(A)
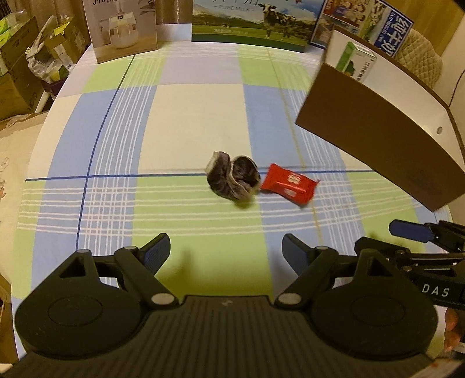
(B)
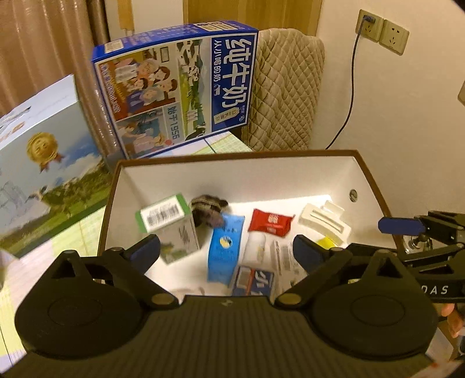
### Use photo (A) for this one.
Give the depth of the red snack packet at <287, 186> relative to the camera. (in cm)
The camera sees the red snack packet at <287, 186> at a depth of 24.2 cm.

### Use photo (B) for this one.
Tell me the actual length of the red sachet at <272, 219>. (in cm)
Tip to tip, the red sachet at <272, 219> measures about 6.1 cm.

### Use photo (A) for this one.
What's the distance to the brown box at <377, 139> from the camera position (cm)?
The estimated depth of the brown box at <377, 139> from the camera is 25.4 cm.

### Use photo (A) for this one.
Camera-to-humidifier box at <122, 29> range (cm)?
The depth of the humidifier box at <122, 29> is 29.9 cm.

